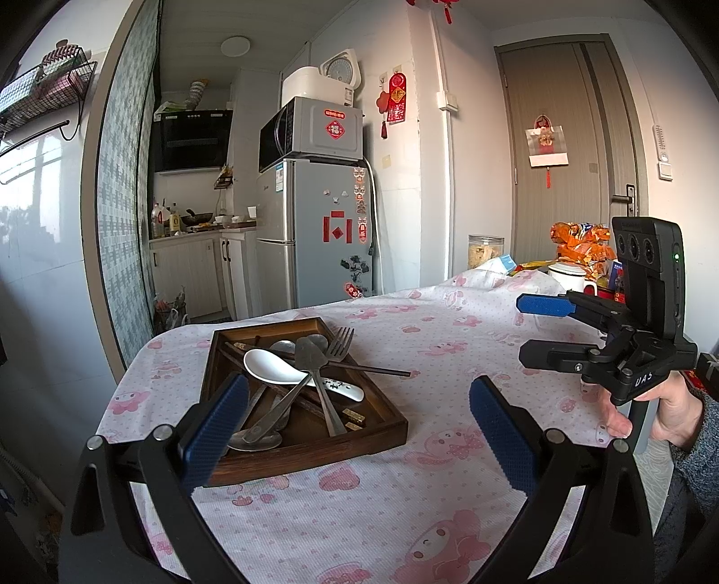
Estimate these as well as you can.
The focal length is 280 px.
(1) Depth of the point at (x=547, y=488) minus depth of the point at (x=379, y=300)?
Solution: -22.7 inches.
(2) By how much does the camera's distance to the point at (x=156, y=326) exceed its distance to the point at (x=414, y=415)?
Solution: 48.7 inches.
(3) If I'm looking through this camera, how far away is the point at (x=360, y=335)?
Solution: 17.7 inches.
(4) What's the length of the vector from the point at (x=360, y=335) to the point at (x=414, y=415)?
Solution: 8.2 inches.
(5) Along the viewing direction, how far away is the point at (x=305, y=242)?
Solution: 39.5 inches.
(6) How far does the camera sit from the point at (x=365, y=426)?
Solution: 9.1 inches.
